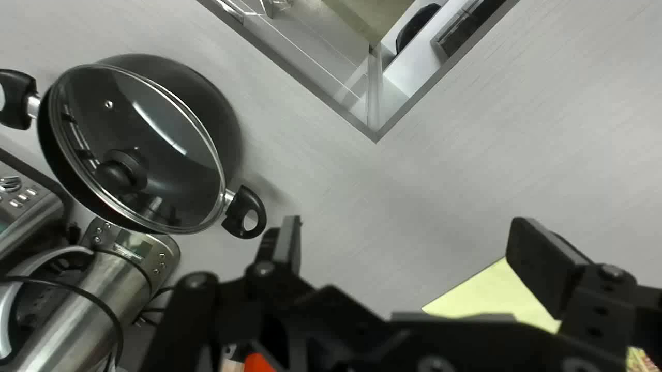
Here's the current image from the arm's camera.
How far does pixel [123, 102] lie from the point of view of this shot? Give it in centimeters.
48.9 centimetres.
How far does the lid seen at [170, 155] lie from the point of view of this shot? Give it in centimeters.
50.4 centimetres.
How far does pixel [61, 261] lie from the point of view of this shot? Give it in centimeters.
72.6 centimetres.
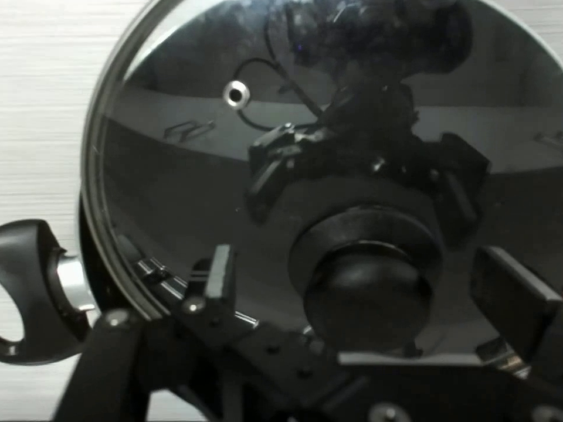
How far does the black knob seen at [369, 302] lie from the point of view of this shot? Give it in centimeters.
14.4 centimetres.
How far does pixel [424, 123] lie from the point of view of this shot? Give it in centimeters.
15.5 centimetres.
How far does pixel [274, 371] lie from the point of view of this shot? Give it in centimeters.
8.5 centimetres.
